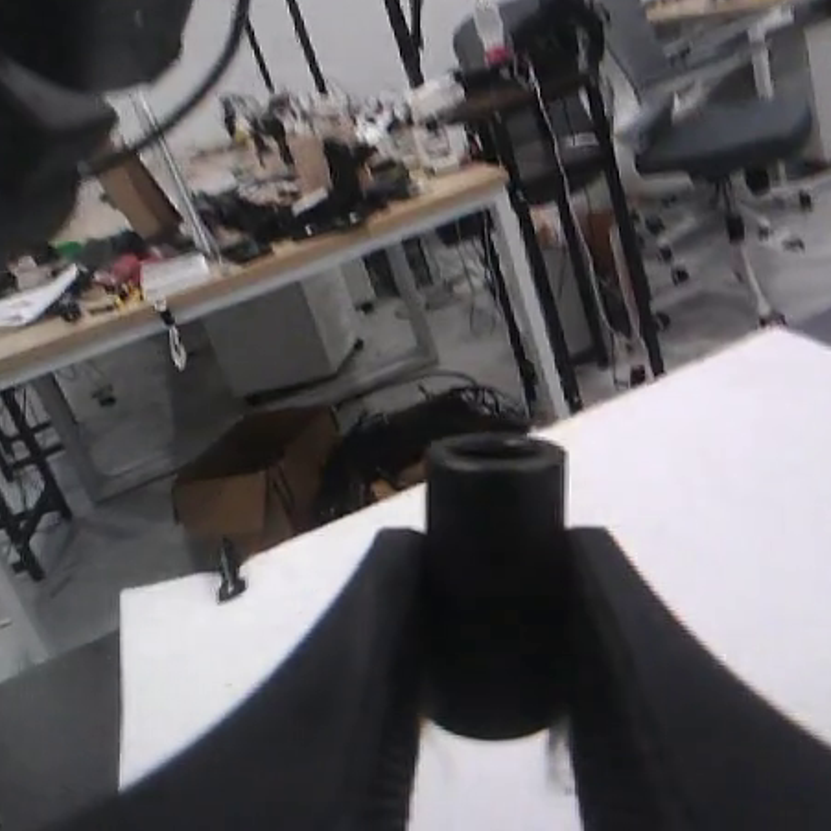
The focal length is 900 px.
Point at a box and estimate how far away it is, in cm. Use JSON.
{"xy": [245, 491], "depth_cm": 196.8}
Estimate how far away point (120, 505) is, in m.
2.655
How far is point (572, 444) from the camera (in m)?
0.737
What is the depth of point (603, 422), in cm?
75.7
